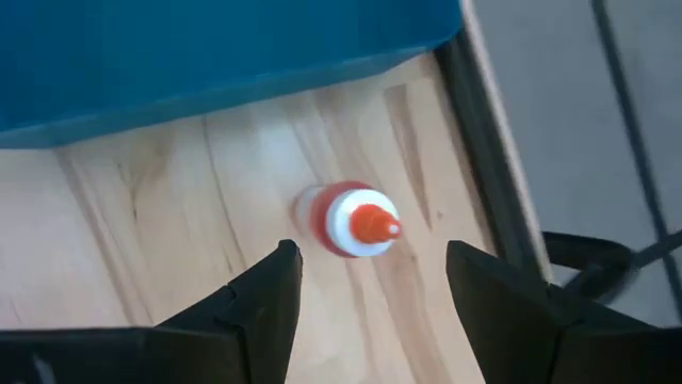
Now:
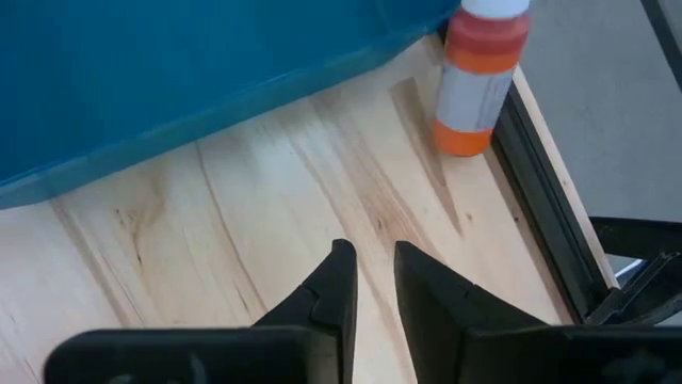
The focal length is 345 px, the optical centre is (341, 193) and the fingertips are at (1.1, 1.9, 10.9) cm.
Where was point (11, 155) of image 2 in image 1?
[21, 99]
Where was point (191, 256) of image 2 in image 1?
[184, 216]
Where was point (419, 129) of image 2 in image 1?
[406, 133]
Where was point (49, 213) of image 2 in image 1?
[53, 161]
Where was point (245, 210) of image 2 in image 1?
[241, 182]
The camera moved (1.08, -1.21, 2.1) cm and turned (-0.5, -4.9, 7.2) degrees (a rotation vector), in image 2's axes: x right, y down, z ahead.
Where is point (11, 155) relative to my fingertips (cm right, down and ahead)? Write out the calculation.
Same point in image 1: (21, 99)
Lens distortion: small
Corrected for the turn = (21, 99) rotated by (0.5, 4.9, -7.2) degrees = (63, 139)
Disparity in x = 63 - 11 = 52 px
Pixels from centre = 63 - 341 = -278 px
Depth = (focal length × move right - pixels from centre × move ahead) / disparity = (345 × 1.08 - (-278) × 2.1) / 52 = (372.6 - (-583.8)) / 52 = 956.4 / 52 = 18.4 cm
Right of the camera ≈ -17.9 cm
Down from the camera ≈ -2.1 cm
Offset = (right, down, depth) - fingertips = (-17.9, -2.1, 18.4) - (1.1, 1.9, 10.9) = (-19.0, -4.0, 7.5) cm
Would the fingertips close on that exact spot? no
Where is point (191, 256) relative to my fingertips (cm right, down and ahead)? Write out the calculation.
Same point in image 1: (184, 216)
Lens distortion: small
Corrected for the turn = (184, 216) rotated by (0.5, 4.9, -7.2) degrees = (222, 229)
Disparity in x = 222 - 191 = 31 px
Pixels from centre = 222 - 341 = -119 px
Depth = (focal length × move right - pixels from centre × move ahead) / disparity = (345 × 1.08 - (-119) × 2.1) / 31 = (372.6 - (-249.9)) / 31 = 622.5 / 31 = 20.1 cm
Right of the camera = (x - centre x) × depth / focal length = (191 - 341) × 20.1 / 345 = -8.7 cm
Down from the camera = (y - centre y) × depth / focal length = (256 - 193) × 20.1 / 345 = 3.7 cm
Offset = (right, down, depth) - fingertips = (-8.7, 3.7, 20.1) - (1.1, 1.9, 10.9) = (-9.8, 1.8, 9.2) cm
Would the fingertips close on that exact spot? no
